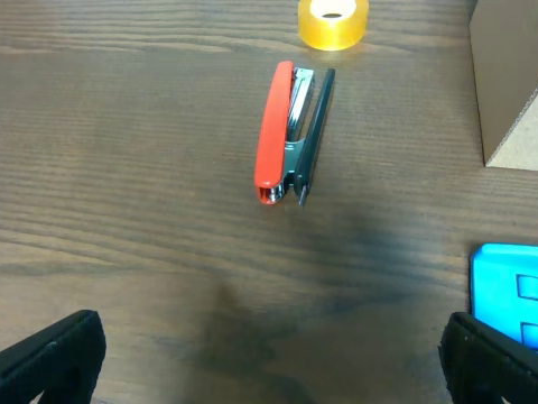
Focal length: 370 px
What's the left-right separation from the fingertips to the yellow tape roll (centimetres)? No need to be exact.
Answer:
4 centimeters right
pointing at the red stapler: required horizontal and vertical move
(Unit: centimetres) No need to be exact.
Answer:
1 centimeter right and 1 centimeter up
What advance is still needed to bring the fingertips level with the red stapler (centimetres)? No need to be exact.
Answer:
13 centimeters
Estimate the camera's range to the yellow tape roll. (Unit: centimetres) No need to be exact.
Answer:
26 centimeters
